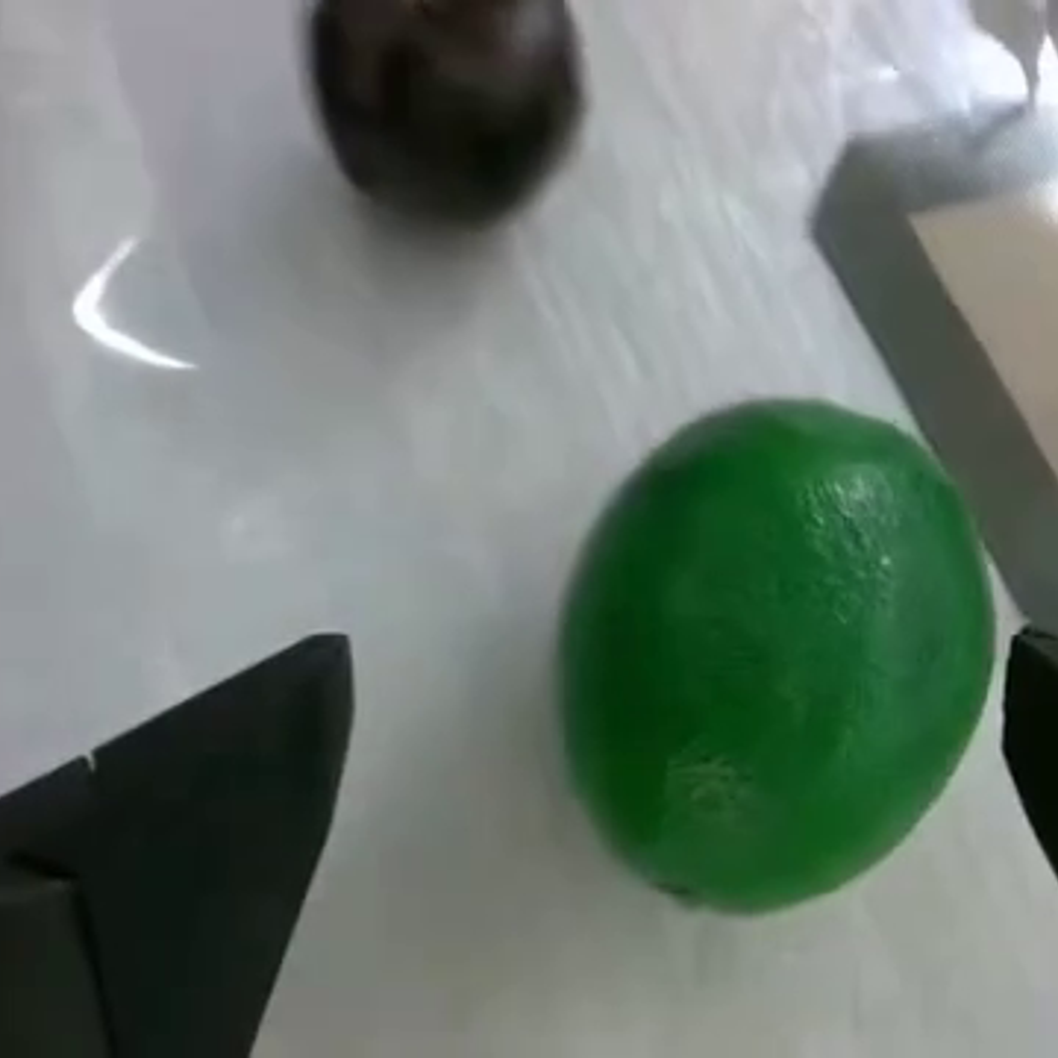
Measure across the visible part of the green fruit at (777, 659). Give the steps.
True size ≈ 7.3 cm
Endpoints: (777, 401), (777, 909)
Apparent size = 909 − 401 = 508 px
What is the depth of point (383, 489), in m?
0.189
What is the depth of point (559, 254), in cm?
21.4
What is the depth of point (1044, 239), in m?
0.239
